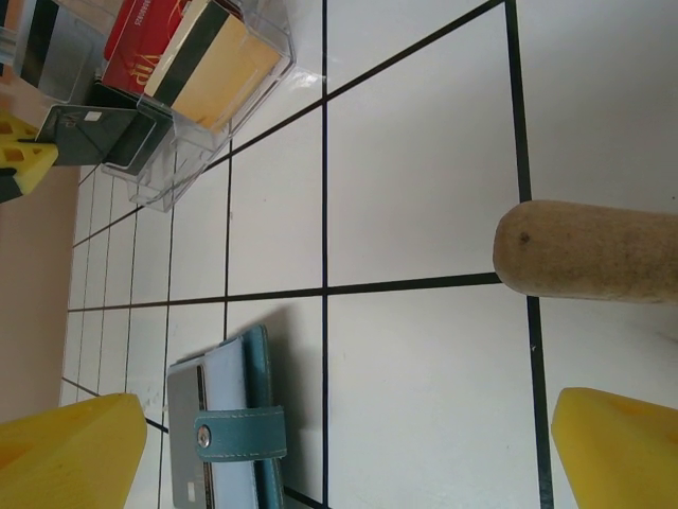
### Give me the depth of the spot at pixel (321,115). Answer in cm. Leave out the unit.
22.0

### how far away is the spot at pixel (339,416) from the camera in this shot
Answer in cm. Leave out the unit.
18.9

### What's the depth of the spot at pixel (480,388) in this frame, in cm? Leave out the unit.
14.1

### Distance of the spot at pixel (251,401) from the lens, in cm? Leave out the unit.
20.7

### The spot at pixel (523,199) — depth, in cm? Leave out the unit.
13.6

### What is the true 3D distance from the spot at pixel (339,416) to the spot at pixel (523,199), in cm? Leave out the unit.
12.1

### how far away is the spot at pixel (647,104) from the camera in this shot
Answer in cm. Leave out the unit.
11.4

